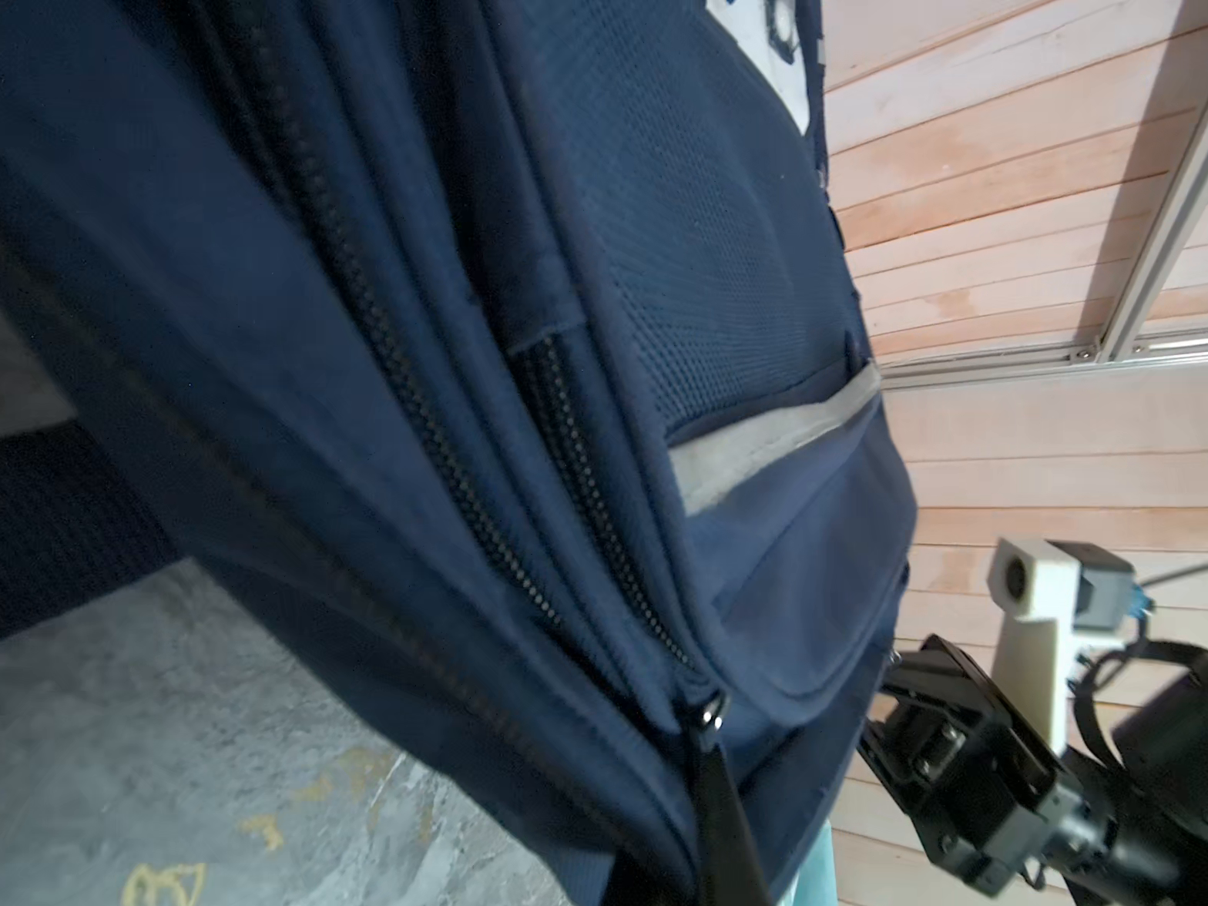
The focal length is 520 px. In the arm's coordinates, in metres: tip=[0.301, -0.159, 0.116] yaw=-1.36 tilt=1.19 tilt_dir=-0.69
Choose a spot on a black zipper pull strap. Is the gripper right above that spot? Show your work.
Black zipper pull strap: pixel (716, 800)
Going straight down, the gripper lands at: (332, 705)
Offset right in the picture: about -0.014 m, after correcting for the viewing angle (in raw pixels, the point is right of the landing spot)
Offset up in the picture: about 0.003 m
Picture right, in the arm's axes = (cos(yaw), sin(yaw)) = (cos(-1.36), sin(-1.36)) = (0.209, -0.978)
Picture up, in the arm's axes = (-sin(yaw), cos(yaw)) = (0.978, 0.209)
Move = offset right * picture right + offset up * picture up = -0.014 * (0.209, -0.978) + 0.003 * (0.978, 0.209) = (0.000, 0.014) m
Target = tip + move = (0.301, -0.159) + (0.000, 0.014) = (0.301, -0.145) m
Length of the move = sqrt(0.000^2 + 0.014^2) = 0.014 m
Lined up (within 0.02 m)? 0.014 < 0.02, so yes
